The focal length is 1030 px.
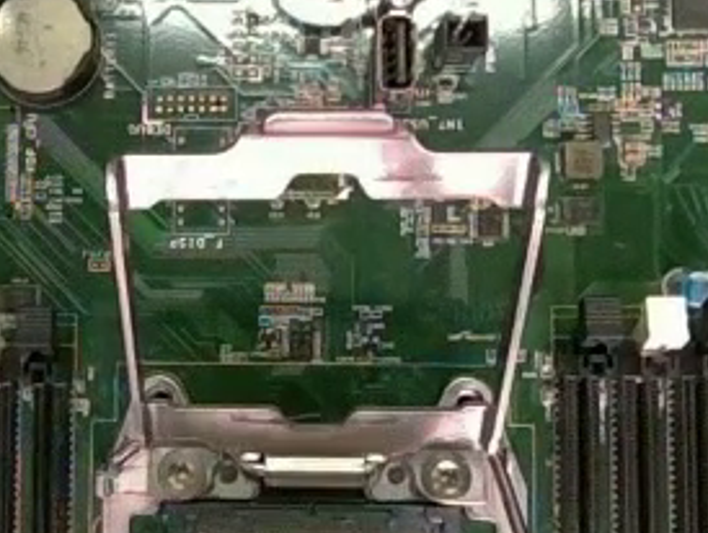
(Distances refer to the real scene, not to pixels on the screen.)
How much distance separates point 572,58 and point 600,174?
0.074 feet

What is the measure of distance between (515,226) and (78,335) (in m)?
0.083

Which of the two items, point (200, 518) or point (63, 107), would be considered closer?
point (200, 518)

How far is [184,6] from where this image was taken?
0.191 m

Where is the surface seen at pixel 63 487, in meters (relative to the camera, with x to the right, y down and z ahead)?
(-0.053, 0.040, 0.180)

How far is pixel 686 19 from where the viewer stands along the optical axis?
198 millimetres

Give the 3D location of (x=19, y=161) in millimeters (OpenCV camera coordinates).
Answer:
(-63, -20, 187)

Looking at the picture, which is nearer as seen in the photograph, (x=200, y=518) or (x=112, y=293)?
(x=200, y=518)

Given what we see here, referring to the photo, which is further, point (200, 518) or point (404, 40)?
point (404, 40)

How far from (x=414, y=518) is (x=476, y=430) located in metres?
0.025

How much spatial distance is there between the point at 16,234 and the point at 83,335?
0.075 feet

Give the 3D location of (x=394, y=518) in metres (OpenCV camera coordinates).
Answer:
(0.006, 0.039, 0.161)

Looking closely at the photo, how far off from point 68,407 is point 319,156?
0.245ft

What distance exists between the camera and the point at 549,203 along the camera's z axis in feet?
0.631

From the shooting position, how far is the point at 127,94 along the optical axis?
0.620 ft

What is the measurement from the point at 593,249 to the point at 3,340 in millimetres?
107

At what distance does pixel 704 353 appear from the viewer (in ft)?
0.591

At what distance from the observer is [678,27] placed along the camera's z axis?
0.197m

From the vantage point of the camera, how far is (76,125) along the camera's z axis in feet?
0.617

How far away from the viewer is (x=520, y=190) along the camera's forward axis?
14.7 centimetres

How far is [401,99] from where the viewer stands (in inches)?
7.49
